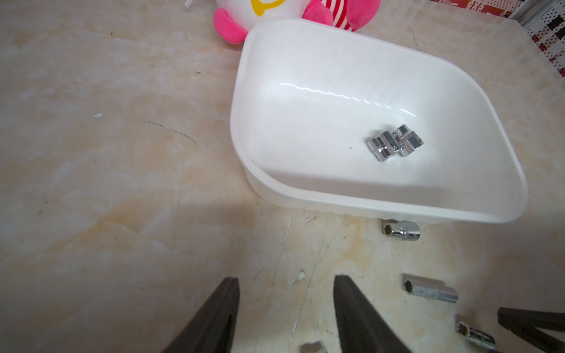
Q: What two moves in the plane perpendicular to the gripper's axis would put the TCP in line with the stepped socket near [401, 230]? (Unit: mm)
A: right: 107 mm, then down: 39 mm
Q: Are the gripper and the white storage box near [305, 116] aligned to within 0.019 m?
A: no
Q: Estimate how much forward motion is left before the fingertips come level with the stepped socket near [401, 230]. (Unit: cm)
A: 8.0 cm
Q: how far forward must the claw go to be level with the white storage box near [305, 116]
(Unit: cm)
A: 16.6 cm
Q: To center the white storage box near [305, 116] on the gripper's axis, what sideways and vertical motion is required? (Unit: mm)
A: right: 23 mm, then up: 42 mm
